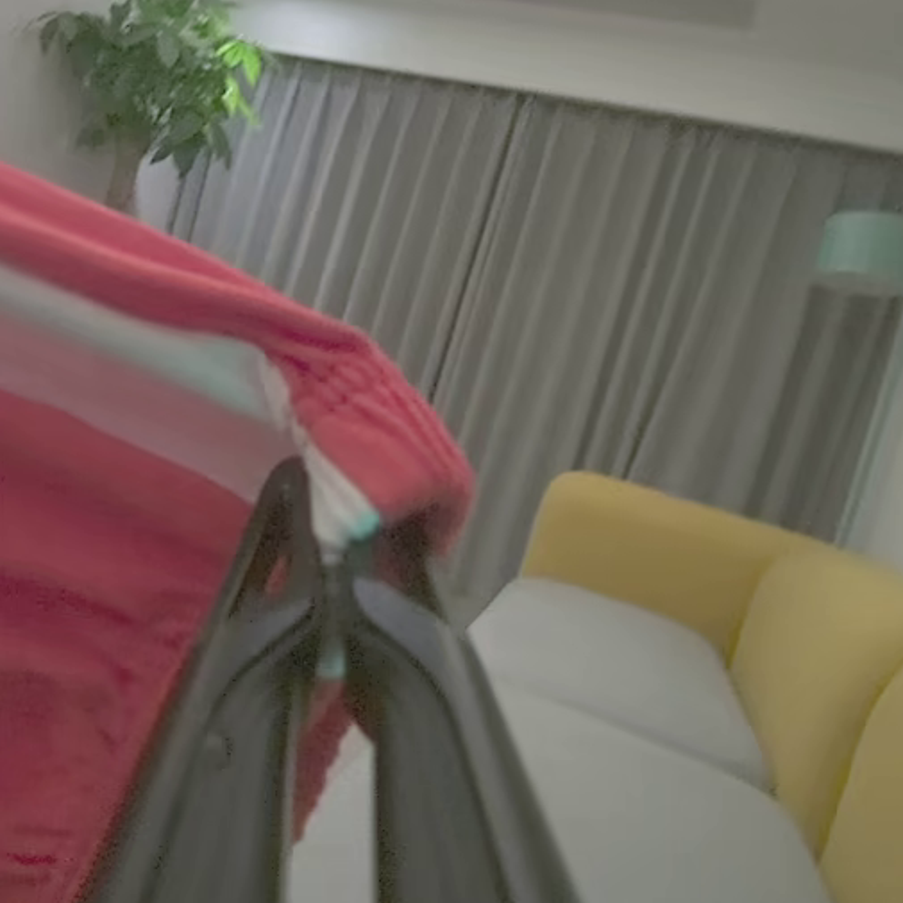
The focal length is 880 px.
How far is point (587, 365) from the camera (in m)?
3.51
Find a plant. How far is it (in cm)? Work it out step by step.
Location: (167, 65)
Edges: (89, 105), (240, 39)
Apparent size = sqrt((240 - 89)**2 + (105 - 39)**2) = 165 px
Physical size ~ 62.0 cm
Depth = focal length * physical size / apparent size = 880 * 62.0 / 165 = 330.7 cm
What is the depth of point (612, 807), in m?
0.99
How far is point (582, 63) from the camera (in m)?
3.55
